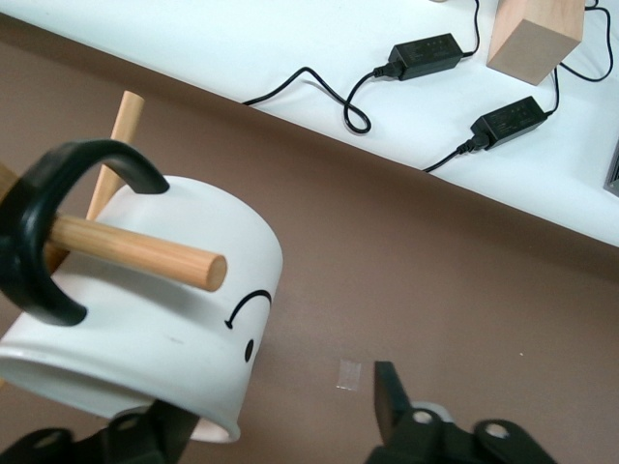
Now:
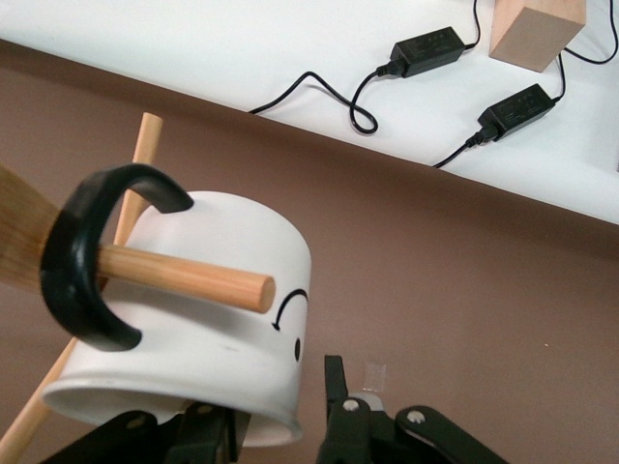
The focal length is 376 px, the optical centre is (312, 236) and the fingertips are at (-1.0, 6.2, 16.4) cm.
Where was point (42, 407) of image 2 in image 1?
out of view
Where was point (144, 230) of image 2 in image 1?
[116, 208]
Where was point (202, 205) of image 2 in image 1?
[178, 190]
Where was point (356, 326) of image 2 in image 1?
[334, 323]
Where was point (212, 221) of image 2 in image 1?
[185, 206]
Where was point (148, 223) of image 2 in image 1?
[121, 202]
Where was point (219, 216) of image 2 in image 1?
[192, 202]
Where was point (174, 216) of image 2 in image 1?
[148, 197]
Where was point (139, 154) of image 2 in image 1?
[117, 132]
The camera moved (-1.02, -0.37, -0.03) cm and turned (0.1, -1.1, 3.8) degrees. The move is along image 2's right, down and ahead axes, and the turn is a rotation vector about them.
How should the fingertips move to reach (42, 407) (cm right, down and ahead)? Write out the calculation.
Match in image 1: out of view, so can't triangulate
Depth ≈ 15.8 cm
Right of the camera ≈ -11.5 cm
Down from the camera ≈ 7.3 cm
From the fingertips = (right, down, depth) - fingertips = (-11.5, 7.3, 15.8) - (-1.0, 6.2, 16.4) = (-10.5, 1.1, -0.6) cm
If I closed now, would that point be between the fingertips? no
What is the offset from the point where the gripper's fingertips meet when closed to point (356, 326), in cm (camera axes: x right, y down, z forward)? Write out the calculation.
Match in image 1: (334, 323)
Lens distortion: small
With the camera's turn undone = (334, 323) rotated by (-0.1, 1.1, -3.8) degrees = (347, 322)
Disparity in x = 347 - 356 = -9 px, too small to triangulate
Depth ≈ 42.4 cm
Right of the camera = (x - centre x) × depth / focal length = (356 - 312) × 42.4 / 376 = 5.0 cm
Down from the camera = (y - centre y) × depth / focal length = (326 - 236) × 42.4 / 376 = 10.1 cm
From the fingertips = (right, down, depth) - fingertips = (5.0, 10.1, 42.4) - (-1.0, 6.2, 16.4) = (6.0, 3.9, 26.0) cm
If I closed now, would that point be between the fingertips? no
